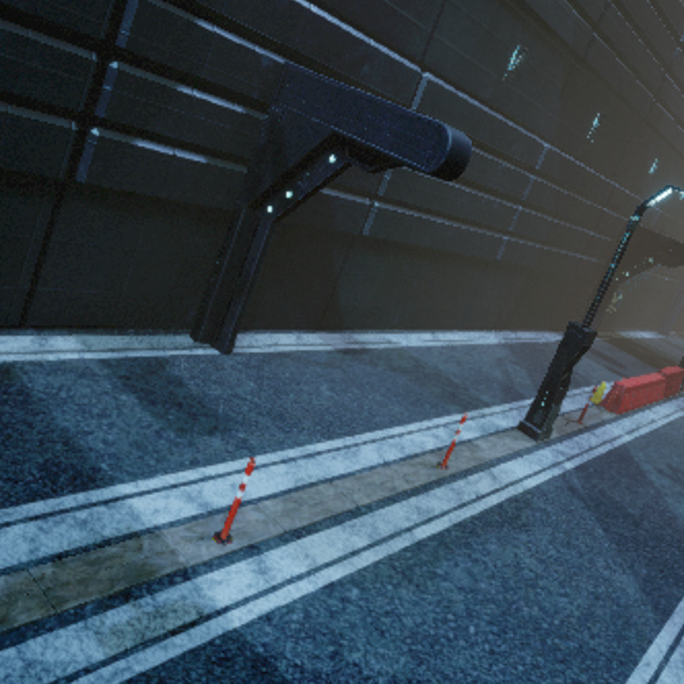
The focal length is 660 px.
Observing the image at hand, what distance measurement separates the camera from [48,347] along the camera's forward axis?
33.2 feet

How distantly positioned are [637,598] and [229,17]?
33.1ft

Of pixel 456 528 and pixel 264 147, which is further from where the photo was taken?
pixel 264 147

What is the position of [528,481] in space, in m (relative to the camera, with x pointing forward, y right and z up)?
(11.25, 3.28, -2.38)

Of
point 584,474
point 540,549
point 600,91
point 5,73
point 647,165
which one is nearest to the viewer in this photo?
point 5,73

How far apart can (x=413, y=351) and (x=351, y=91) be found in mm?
7428

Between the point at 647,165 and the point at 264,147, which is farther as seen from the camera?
the point at 647,165

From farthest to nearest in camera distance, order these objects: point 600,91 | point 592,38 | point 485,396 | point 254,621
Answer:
point 600,91 → point 592,38 → point 485,396 → point 254,621

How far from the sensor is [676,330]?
38704 mm

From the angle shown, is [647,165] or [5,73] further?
[647,165]

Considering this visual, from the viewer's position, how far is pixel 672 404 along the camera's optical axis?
66.0 ft

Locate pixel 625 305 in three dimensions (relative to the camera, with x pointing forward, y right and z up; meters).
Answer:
(29.41, 13.49, 1.71)

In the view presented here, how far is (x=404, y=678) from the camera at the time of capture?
643cm

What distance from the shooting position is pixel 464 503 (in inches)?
386

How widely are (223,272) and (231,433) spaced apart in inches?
125

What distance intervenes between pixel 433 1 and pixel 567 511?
9787 millimetres

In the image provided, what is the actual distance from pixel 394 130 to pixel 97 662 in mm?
6928

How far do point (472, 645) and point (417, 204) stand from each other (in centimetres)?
985

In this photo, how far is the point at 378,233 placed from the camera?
560 inches

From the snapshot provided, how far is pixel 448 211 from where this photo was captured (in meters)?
15.6

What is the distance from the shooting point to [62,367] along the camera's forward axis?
9.73m

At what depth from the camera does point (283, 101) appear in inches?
419

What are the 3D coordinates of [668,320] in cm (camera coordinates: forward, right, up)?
(3410, 1818, 119)
